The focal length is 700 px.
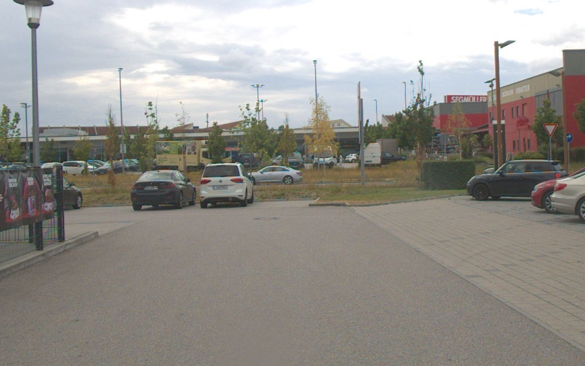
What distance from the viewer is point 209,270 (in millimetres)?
9960

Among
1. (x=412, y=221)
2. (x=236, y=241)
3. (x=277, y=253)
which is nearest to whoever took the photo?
(x=277, y=253)

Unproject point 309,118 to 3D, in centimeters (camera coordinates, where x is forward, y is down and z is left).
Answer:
(6429, -561, -156)

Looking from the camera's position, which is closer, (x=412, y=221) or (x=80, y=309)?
(x=80, y=309)

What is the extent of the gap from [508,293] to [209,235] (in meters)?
7.86

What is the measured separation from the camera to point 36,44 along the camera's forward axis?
12.3m

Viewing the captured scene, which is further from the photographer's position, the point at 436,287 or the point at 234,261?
the point at 234,261

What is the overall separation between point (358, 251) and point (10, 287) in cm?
553

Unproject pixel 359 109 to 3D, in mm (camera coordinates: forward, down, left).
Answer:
(41864, -4234, -4063)

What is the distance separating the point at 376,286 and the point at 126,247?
5.72 meters

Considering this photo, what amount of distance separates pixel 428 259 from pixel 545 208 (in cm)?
1100

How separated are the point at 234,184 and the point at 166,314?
19.6 metres

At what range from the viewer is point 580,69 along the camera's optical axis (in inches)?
2841

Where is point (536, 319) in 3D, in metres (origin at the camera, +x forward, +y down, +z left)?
(6.76, 1.28, -2.40)

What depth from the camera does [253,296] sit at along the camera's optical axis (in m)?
7.96

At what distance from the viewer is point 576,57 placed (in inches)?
2844

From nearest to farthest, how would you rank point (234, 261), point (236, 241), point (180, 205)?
point (234, 261) < point (236, 241) < point (180, 205)

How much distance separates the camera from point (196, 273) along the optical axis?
9.64 m

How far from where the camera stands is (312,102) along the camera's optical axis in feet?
211

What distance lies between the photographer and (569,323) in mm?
6583

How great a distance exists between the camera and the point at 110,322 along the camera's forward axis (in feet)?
22.4

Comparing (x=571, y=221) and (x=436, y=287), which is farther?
(x=571, y=221)

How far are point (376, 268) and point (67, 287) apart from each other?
4.10m
